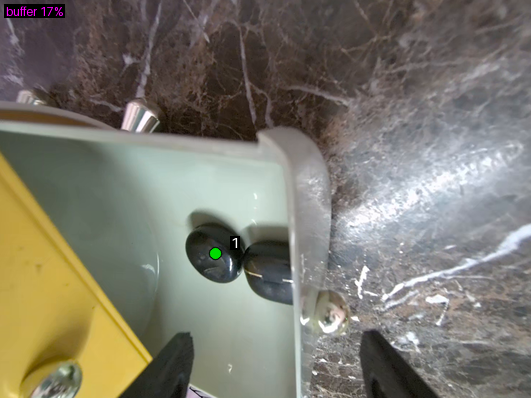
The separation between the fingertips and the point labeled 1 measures nine centimetres.
